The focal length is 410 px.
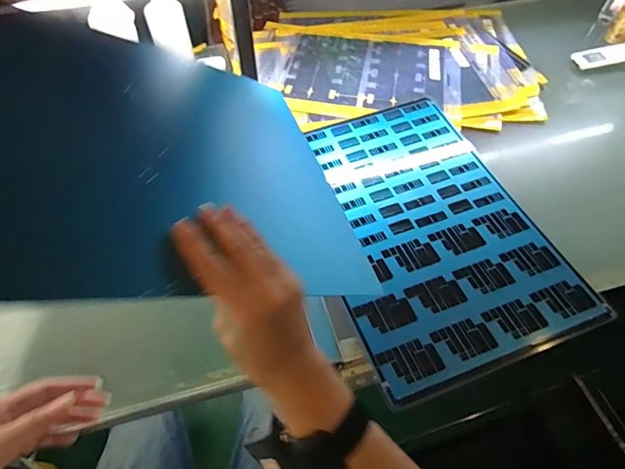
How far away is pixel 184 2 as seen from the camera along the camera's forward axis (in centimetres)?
79.3

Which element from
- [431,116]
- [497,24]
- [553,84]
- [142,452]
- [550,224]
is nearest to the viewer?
[142,452]

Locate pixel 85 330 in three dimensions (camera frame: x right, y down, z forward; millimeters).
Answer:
(-317, 134, 561)

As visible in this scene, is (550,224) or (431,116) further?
(550,224)

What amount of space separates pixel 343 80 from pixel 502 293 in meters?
0.537

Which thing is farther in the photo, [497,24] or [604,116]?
[604,116]

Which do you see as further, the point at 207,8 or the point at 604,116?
the point at 604,116

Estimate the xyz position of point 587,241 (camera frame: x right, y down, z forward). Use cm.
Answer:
(75.8, 2.0, 116.0)

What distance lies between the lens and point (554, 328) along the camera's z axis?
57.9 centimetres

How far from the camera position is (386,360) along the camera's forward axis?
551mm

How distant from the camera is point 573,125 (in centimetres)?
113.3

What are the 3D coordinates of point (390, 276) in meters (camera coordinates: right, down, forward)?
(0.118, 0.063, 0.623)

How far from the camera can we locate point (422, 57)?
0.918m

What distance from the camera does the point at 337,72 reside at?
0.887 m

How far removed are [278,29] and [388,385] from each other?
0.846m

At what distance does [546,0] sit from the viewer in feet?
3.503

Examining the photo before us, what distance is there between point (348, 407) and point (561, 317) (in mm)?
424

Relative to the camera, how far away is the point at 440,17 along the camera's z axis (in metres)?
1.016

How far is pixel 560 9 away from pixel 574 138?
0.330 m

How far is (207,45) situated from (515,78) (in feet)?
2.229

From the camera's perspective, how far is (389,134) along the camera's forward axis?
0.784 meters

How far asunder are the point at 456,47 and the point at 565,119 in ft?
1.378

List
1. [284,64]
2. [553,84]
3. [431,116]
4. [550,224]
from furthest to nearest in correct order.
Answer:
[550,224], [553,84], [284,64], [431,116]
